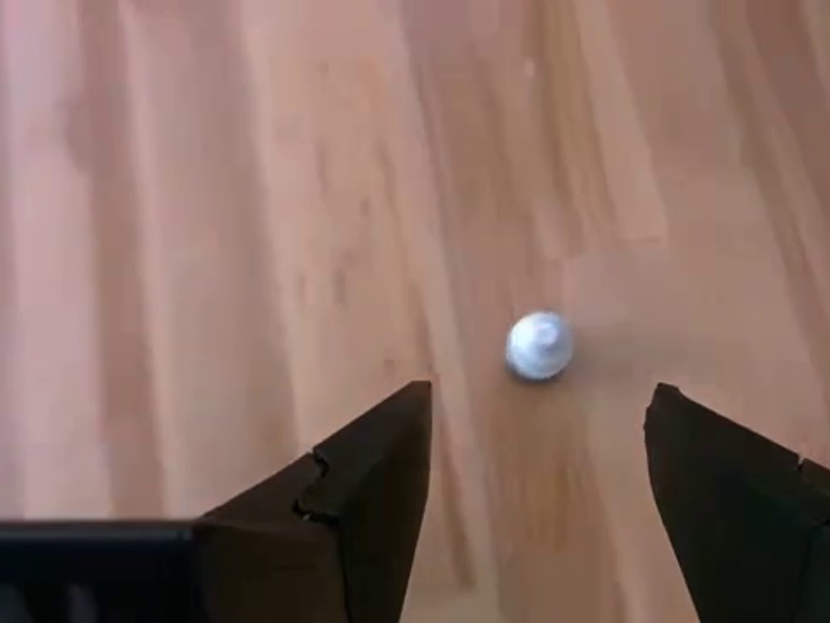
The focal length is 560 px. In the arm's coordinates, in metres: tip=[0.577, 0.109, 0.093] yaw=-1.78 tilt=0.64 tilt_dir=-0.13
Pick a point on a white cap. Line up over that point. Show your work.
White cap: at (538, 343)
Where the gripper would land: (544, 439)
Gap right in the picture ≈ -0.002 m
Gap up in the picture ≈ 0.019 m
Picture right, in the arm's axes = (cos(yaw), sin(yaw)) = (cos(-1.78), sin(-1.78)) = (-0.208, -0.978)
Picture up, in the arm's axes = (-sin(yaw), cos(yaw)) = (0.978, -0.208)
Move = gap right × picture right + gap up × picture up = -0.002 × (-0.208, -0.978) + 0.019 × (0.978, -0.208) = (0.019, -0.002) m
Goal = tip + move = (0.577, 0.109) + (0.019, -0.002) = (0.596, 0.107) m
Distance to move = √(0.019² + (-0.002)²) = 0.019 m
Lined up before the move (within 0.02 m)? 0.019 < 0.02, so yes
